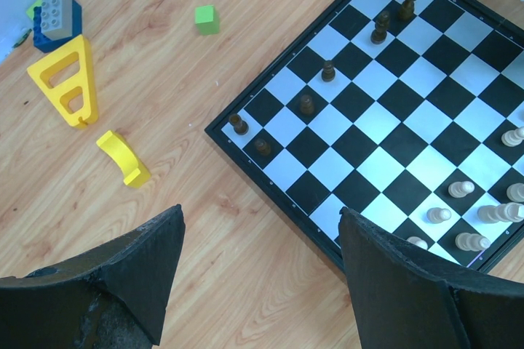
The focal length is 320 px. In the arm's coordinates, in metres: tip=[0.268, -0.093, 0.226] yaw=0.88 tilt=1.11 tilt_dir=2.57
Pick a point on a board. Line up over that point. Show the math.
Board: at (424, 98)
Where the gripper would land: (300, 231)
Gap right in the picture ≈ 0.135 m
Gap up in the picture ≈ 0.141 m
Picture right, in the arm's axes = (cos(yaw), sin(yaw)) = (cos(0.88), sin(0.88)) = (0.637, 0.771)
Picture up, in the arm's axes = (-sin(yaw), cos(yaw)) = (-0.771, 0.637)
Move = gap right × picture right + gap up × picture up = 0.135 × (0.637, 0.771) + 0.141 × (-0.771, 0.637) = (-0.023, 0.194) m
New position = tip + move = (0.268, -0.093) + (-0.023, 0.194) = (0.245, 0.101) m
Distance to move = √((-0.023)² + 0.194²) = 0.195 m
Already lined up (within 0.02 m)? 0.195 ≥ 0.02, so no
